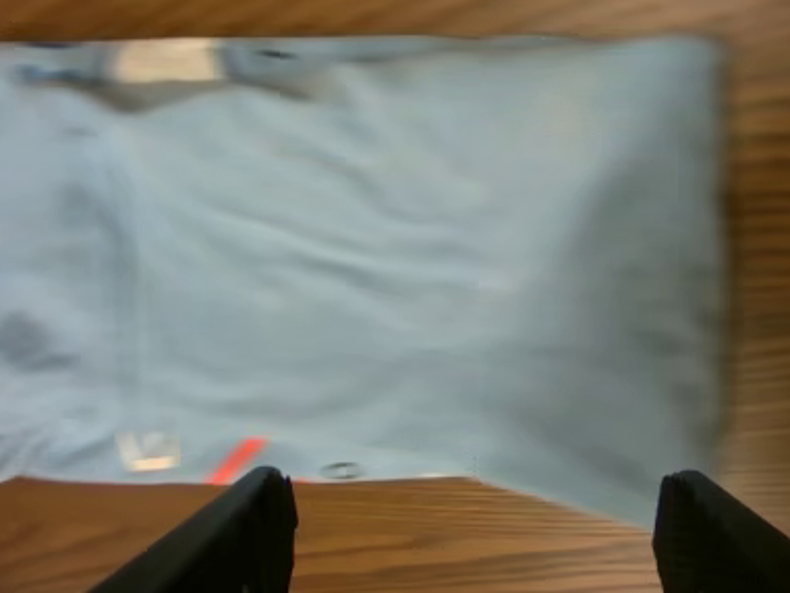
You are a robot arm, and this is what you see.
distance left right from fingers to the fabric near <343, 262>? Answer in a sentence. Answer: I'd say 50 millimetres left.
In the approach direction, what's the distance between the fingertips and the fabric near <343, 262>? Tell me briefly. Answer: Still 160 millimetres.
